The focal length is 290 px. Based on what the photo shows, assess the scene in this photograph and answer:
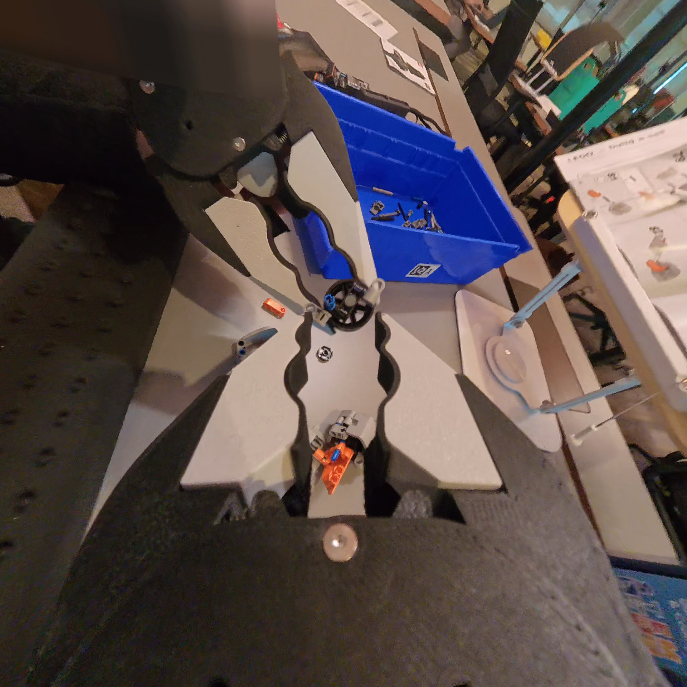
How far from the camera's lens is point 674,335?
0.237m

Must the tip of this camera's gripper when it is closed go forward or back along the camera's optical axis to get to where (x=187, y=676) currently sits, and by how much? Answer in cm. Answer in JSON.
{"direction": "back", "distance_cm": 11.6}

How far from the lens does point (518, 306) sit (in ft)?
1.690

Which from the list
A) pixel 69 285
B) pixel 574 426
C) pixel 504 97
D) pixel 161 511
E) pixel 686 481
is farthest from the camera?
pixel 504 97

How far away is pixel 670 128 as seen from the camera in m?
0.337

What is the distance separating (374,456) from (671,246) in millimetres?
336

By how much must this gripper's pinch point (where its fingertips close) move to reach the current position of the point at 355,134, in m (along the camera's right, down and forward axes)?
(0.016, -0.267, 0.236)

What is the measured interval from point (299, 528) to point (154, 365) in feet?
0.746

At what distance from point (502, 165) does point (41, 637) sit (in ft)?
11.272

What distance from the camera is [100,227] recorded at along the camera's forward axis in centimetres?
23.7

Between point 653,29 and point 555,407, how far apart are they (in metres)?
0.922

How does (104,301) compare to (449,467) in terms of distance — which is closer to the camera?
(449,467)

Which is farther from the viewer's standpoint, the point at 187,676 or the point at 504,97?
the point at 504,97

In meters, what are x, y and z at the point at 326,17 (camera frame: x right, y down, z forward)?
(-0.047, -0.877, 0.775)

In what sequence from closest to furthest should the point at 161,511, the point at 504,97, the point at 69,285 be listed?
the point at 161,511
the point at 69,285
the point at 504,97

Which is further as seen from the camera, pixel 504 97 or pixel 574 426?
pixel 504 97

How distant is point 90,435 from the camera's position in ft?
0.588

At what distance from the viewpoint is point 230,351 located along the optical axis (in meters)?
0.259

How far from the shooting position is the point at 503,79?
1.917 metres

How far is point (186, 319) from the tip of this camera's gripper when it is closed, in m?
0.173

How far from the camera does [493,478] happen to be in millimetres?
64

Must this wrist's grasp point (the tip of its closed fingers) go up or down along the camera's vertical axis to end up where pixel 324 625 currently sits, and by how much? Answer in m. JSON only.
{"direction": "down", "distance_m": 0.055}

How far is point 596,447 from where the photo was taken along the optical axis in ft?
1.421

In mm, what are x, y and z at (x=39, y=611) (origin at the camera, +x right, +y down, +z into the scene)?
(-151, 133, 143)

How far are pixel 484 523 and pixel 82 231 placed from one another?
31.8 centimetres

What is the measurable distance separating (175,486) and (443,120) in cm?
107.5

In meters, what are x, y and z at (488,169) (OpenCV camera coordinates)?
(0.402, -0.485, 0.801)
